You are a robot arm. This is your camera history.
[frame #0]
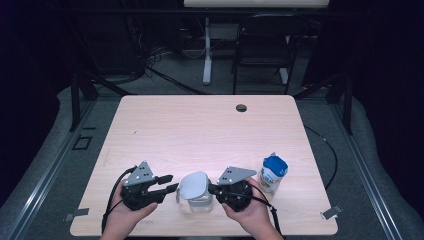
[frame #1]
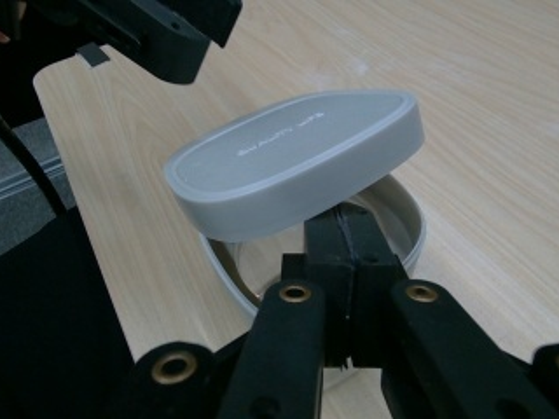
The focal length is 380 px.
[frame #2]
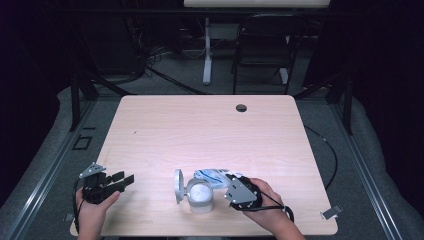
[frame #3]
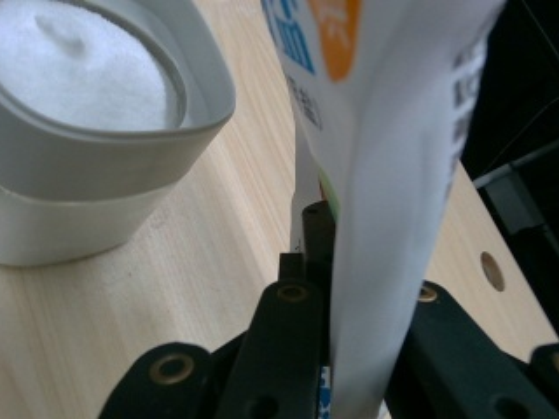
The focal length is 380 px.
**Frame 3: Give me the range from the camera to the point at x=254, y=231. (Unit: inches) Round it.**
10 inches

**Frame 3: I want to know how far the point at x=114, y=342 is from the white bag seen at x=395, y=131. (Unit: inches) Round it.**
7 inches

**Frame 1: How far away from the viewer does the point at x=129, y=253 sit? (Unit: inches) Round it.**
10 inches

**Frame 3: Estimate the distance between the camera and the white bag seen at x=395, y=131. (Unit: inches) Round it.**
2 inches

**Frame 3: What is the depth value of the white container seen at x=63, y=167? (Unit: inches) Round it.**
4 inches

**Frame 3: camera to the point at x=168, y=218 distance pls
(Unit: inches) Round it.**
8 inches

